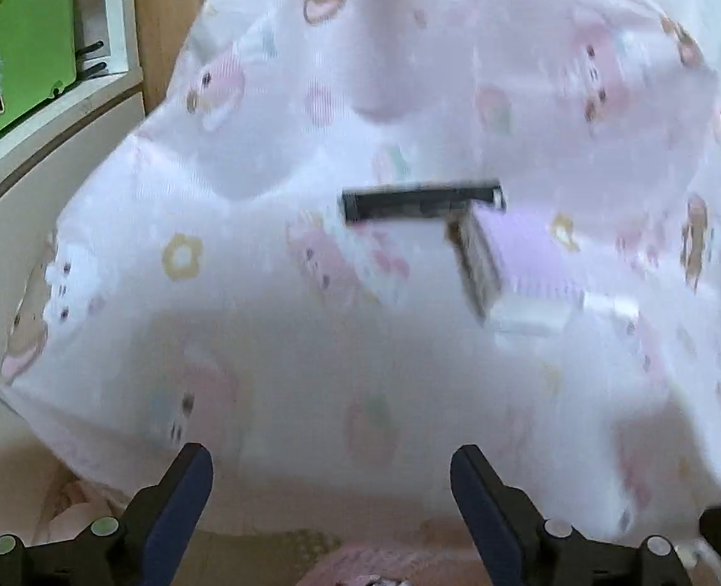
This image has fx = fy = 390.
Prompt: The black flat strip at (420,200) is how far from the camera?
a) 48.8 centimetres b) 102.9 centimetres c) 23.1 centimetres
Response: c)

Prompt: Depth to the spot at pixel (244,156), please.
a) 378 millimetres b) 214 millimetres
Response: b)

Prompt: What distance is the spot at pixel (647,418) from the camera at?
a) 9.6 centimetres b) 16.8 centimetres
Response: b)

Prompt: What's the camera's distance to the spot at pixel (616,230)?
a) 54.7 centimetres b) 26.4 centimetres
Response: b)

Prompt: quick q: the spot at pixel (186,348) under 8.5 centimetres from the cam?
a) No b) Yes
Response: a)

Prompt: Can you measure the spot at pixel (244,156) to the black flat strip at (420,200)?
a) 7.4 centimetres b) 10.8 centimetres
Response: b)

